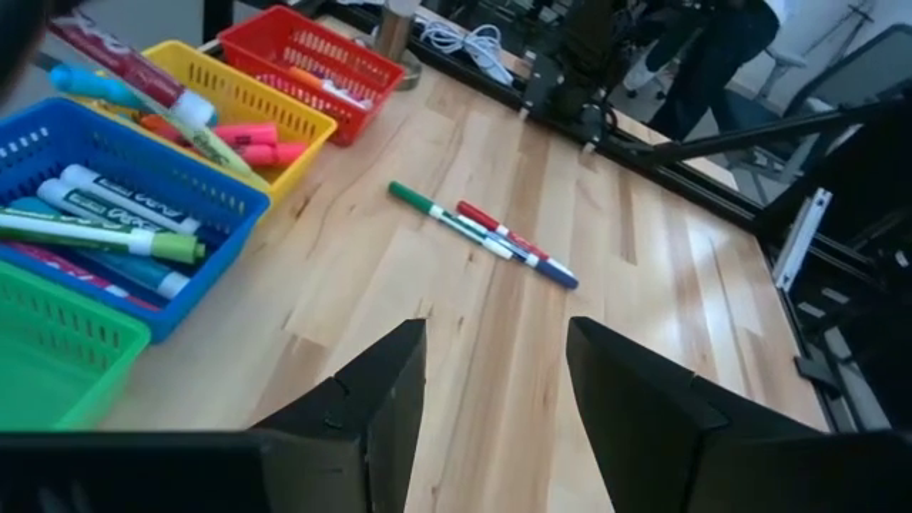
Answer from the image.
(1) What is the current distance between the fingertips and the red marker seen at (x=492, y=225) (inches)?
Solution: 14.2
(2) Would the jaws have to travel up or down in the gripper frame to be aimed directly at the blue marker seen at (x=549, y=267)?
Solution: down
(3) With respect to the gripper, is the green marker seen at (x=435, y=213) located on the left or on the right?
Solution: left
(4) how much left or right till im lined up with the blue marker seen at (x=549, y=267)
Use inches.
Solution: 3.1 to the right
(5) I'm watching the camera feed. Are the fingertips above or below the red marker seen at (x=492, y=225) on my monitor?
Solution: below
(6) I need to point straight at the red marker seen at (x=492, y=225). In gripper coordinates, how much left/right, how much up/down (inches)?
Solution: 0.9 to the right, 2.8 down
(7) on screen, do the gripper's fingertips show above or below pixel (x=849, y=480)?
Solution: above
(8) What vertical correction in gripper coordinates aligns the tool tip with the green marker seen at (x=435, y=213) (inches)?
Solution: 2.1 down
